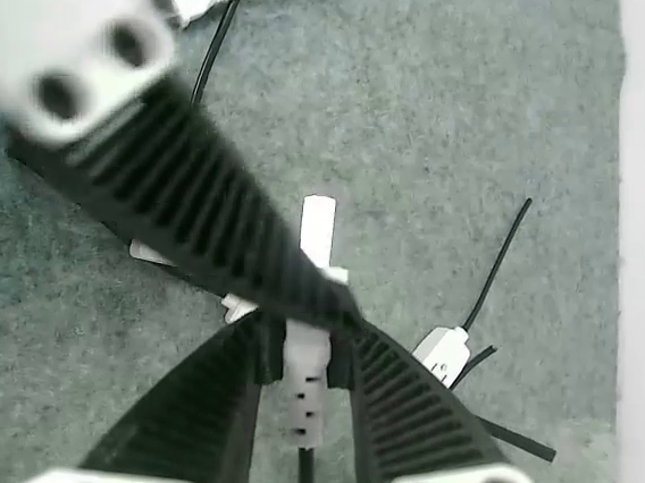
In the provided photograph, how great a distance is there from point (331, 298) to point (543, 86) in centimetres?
39.6

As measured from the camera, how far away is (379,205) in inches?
13.71

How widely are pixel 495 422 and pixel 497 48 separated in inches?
11.56

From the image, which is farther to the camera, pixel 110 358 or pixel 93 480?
pixel 110 358

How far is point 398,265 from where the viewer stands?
1.165 feet

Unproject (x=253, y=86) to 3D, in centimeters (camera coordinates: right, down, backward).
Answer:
(-4.1, -9.3, -30.9)

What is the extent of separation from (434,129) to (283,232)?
0.30m

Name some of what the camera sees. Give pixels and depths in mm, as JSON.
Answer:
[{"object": "white plug", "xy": [302, 390], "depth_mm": 125}]

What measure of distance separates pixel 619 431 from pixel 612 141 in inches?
10.63

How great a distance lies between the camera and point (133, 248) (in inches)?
10.77

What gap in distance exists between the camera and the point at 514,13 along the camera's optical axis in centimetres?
40.5

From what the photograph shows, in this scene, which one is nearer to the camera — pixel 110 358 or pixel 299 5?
pixel 110 358

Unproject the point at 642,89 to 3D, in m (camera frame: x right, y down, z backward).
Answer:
(0.288, -0.138, -0.450)

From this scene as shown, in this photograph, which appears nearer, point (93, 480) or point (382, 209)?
point (93, 480)

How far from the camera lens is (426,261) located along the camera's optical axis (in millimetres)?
366

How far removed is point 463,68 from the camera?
1.252ft

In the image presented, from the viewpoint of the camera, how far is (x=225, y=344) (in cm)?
11.4

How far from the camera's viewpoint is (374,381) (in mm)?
104
